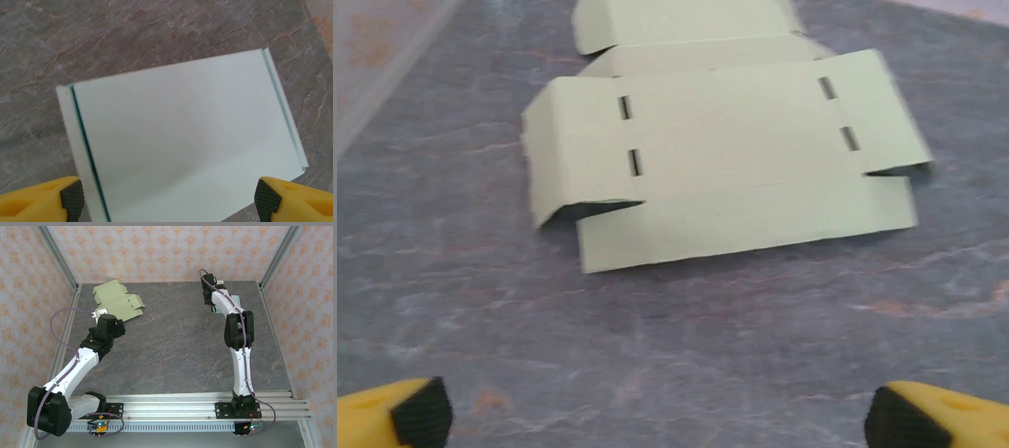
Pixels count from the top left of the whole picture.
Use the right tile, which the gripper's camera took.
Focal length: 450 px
The paper box at (723, 154) sideways from the fingers: how far? Use a full sentence.
The lateral offset of the paper box at (723, 154) from the gripper fingertips is 1.6 inches to the right.
how far ahead of the gripper tips is the paper box at (723, 154) along its axis
Use a full sentence.
In the gripper's forward direction, the gap from the tips to the paper box at (723, 154) measures 8.5 inches.
